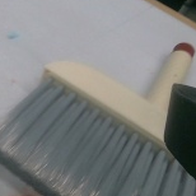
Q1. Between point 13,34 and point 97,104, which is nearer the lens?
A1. The nearer one is point 97,104.

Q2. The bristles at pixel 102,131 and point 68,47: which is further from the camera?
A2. Point 68,47 is deeper.

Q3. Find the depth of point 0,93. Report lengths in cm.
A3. I'd estimate 18.3 centimeters.

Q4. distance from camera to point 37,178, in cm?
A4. 14.5 centimeters.

